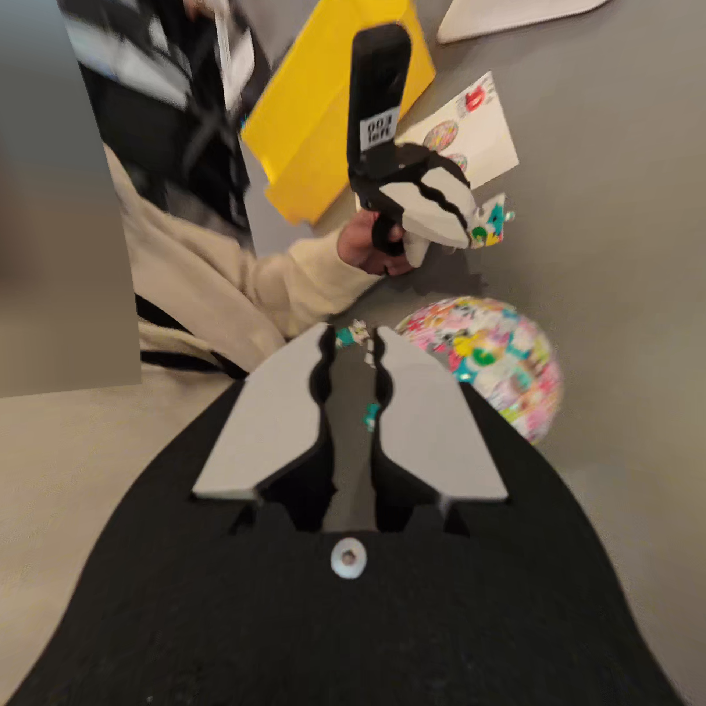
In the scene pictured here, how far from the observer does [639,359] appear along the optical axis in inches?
8.81

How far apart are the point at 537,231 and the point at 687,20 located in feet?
0.629

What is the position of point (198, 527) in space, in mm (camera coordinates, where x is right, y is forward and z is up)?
(-30, 56, -33)

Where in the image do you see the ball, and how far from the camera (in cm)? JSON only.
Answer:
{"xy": [496, 366], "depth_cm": 17.3}

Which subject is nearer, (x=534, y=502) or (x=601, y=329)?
(x=534, y=502)

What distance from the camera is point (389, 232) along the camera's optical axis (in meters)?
0.260

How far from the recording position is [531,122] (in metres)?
0.313

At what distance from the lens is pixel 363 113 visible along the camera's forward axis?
251 mm

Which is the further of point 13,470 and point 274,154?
point 274,154

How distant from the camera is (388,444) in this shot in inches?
2.88

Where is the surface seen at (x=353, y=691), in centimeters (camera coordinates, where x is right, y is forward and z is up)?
(0.0, 3.7, -4.2)

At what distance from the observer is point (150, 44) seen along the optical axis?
4.474 feet

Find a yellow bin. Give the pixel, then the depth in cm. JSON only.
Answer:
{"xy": [324, 114], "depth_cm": 38.2}

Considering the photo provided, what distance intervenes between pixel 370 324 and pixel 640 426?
0.893ft

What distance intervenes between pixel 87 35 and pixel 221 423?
8.681 feet

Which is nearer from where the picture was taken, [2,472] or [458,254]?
[2,472]

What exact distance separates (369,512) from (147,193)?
3.704 metres

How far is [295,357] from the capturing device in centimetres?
10.4

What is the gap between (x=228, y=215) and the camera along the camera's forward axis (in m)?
1.220

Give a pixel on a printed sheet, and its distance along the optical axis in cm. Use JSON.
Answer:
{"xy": [470, 129], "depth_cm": 35.9}
